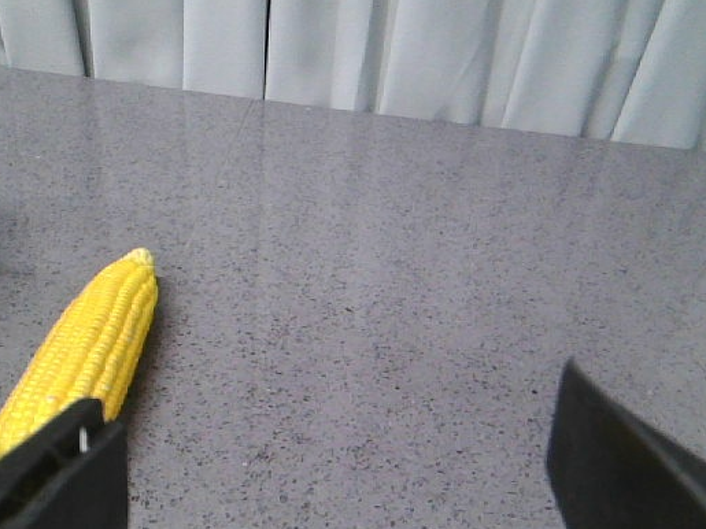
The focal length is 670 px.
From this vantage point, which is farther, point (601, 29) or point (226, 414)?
point (601, 29)

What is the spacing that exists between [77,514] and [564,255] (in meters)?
0.507

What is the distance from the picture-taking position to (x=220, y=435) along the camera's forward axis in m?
0.356

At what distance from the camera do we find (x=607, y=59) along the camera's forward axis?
2.386 feet

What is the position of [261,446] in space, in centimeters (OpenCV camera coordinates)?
(-4.8, 9.5, 35.4)

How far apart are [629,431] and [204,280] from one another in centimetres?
39.7

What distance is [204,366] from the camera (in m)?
0.397

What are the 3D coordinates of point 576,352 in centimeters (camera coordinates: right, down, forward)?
(14.6, 5.8, 45.3)

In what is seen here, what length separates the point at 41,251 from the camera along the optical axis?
1.541 feet

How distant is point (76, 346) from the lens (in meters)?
0.328

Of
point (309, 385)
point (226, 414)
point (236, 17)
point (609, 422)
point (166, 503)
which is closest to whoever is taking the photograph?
point (609, 422)

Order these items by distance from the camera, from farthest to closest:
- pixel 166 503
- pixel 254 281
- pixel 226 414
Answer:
1. pixel 254 281
2. pixel 226 414
3. pixel 166 503

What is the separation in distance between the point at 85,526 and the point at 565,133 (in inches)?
29.67

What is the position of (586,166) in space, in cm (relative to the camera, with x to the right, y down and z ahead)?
(23.9, -10.1, 70.8)

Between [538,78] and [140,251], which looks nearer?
[140,251]

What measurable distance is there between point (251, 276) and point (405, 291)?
0.110m

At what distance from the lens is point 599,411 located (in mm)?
102

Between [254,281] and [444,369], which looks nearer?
[444,369]

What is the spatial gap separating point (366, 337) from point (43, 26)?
1.748 feet

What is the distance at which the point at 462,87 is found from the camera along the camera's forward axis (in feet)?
2.440

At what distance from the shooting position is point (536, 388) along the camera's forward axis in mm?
419

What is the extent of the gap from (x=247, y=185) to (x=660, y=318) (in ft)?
1.118

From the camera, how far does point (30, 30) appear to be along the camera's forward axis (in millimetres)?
715
